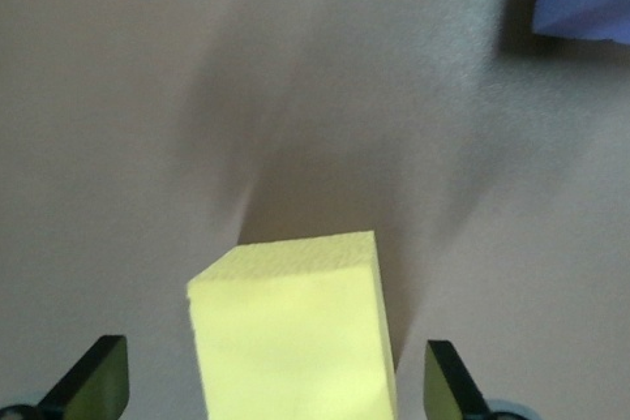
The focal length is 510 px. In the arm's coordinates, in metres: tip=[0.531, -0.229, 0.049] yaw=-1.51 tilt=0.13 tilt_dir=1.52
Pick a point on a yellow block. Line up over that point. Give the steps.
Yellow block: pixel (294, 372)
Where the gripper would land: (277, 366)
Error right in the picture ≈ 0.007 m
Error up in the picture ≈ 0.001 m
Picture right, in the arm's axes = (cos(yaw), sin(yaw)) = (cos(-1.51), sin(-1.51)) = (0.061, -0.998)
Picture up, in the arm's axes = (-sin(yaw), cos(yaw)) = (0.998, 0.061)
Move = error right × picture right + error up × picture up = 0.007 × (0.061, -0.998) + 0.001 × (0.998, 0.061) = (0.001, -0.007) m
Target = tip + move = (0.531, -0.229) + (0.001, -0.007) = (0.532, -0.236) m
Distance to move = √(0.001² + (-0.007)²) = 0.007 m
Lined up already (within 0.02 m)? 0.007 < 0.02, so yes
